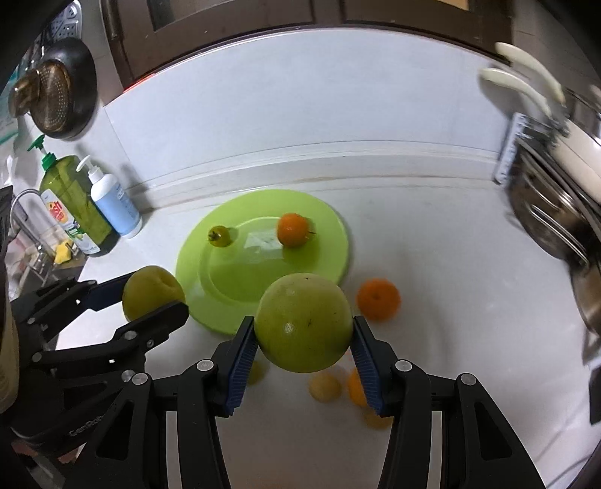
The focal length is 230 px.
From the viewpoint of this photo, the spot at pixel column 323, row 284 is 11cm away.
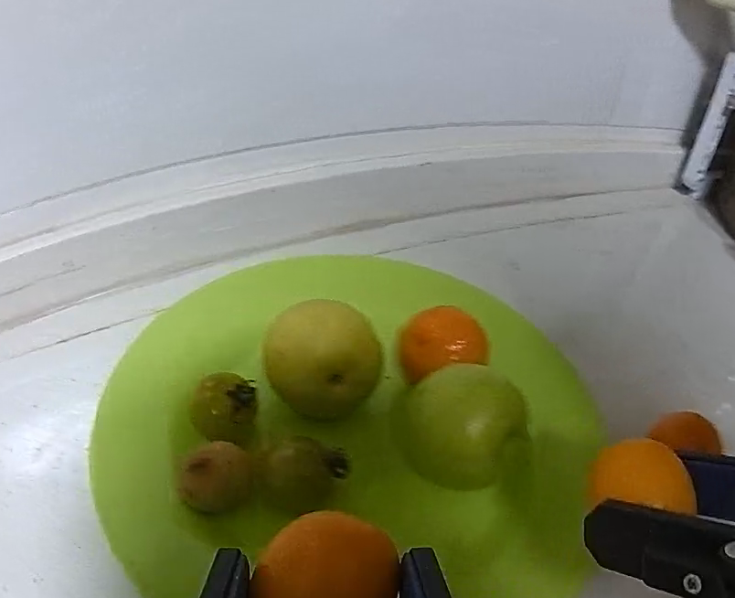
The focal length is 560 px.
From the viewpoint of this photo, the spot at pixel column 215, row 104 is 29cm away.
